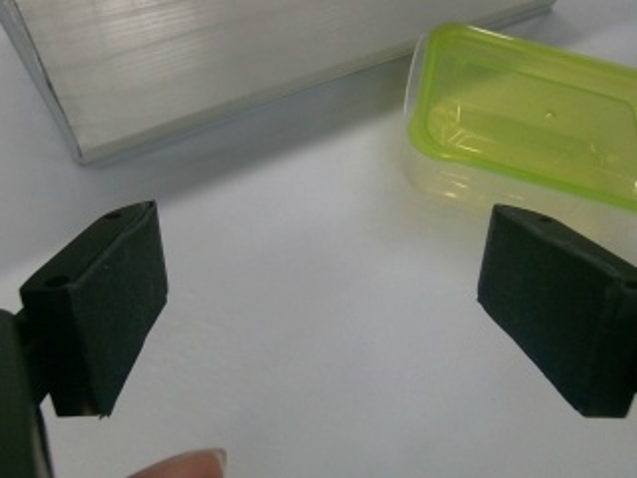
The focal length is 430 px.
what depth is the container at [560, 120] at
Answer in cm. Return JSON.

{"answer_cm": 25.0}

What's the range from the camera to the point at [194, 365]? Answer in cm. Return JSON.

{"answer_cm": 19.8}

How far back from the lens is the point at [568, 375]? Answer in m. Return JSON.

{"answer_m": 0.085}

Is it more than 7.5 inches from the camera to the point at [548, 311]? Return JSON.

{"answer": false}

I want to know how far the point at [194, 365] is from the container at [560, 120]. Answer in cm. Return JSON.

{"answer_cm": 23.7}

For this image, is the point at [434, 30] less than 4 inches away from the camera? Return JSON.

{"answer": false}

